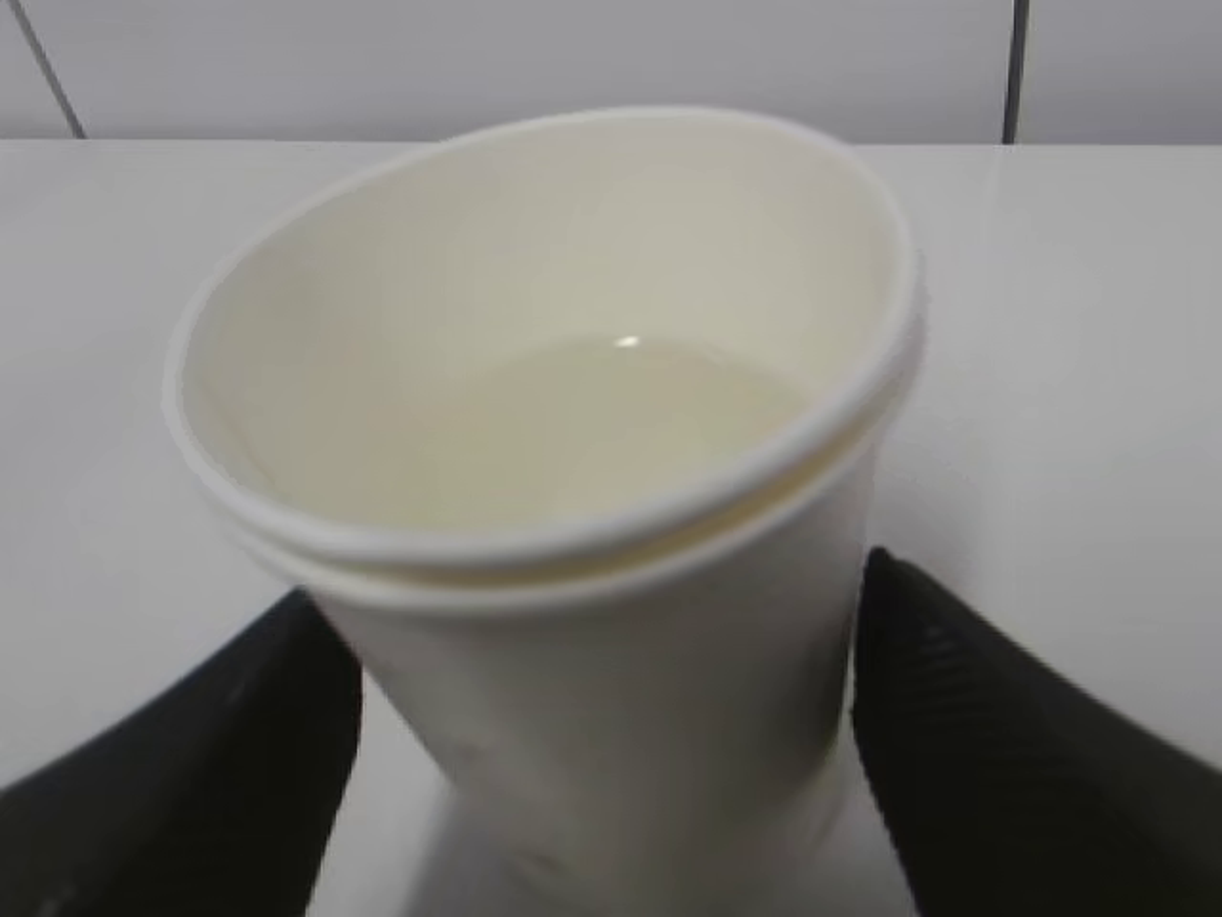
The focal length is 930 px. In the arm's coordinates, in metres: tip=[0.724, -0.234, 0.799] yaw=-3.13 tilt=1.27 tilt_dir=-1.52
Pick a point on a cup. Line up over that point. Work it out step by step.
Cup: pixel (575, 572)
Where the gripper would land: (634, 756)
Gap right in the picture ~ 0.003 m
Gap up in the picture ~ -0.028 m, ignoring height (the point only appears above the landing spot because of the viewpoint)
Picture right, in the arm's axes = (cos(yaw), sin(yaw)) = (cos(-3.13), sin(-3.13)) = (-1.000, -0.012)
Picture up, in the arm's axes = (-sin(yaw), cos(yaw)) = (0.012, -1.000)
Move = gap right * picture right + gap up * picture up = 0.003 * (-1.000, -0.012) + (-0.028) * (0.012, -1.000) = (-0.003, 0.028) m
Goal = tip + move = (0.724, -0.234) + (-0.003, 0.028) = (0.721, -0.206) m
Length of the move = sqrt((-0.003)**2 + 0.028**2) = 0.028 m
Lined up before moving (within 0.02 m)? 0.028 >= 0.02, so no
